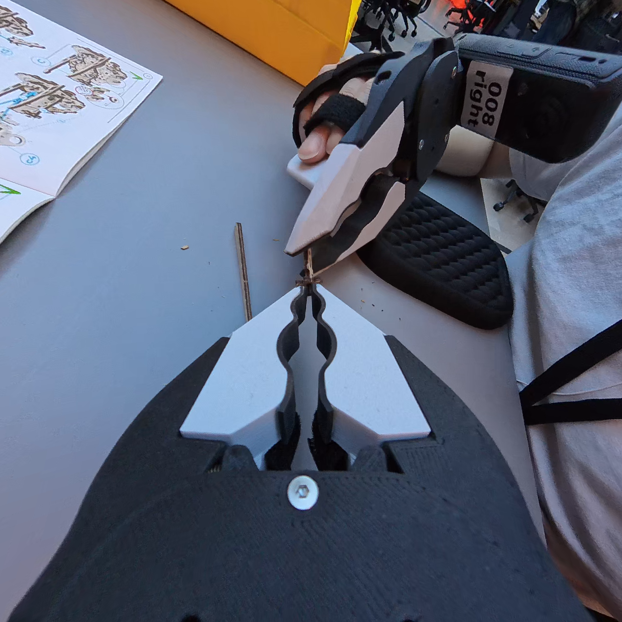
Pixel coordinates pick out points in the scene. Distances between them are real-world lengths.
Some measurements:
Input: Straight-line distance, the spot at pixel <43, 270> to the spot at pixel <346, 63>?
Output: It's about 21.4 cm.
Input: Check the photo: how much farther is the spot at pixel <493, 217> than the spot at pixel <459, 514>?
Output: 208.1 cm.
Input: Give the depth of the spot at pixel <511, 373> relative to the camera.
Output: About 23.6 cm from the camera.
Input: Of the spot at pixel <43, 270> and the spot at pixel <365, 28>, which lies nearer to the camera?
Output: Should be the spot at pixel <43, 270>.
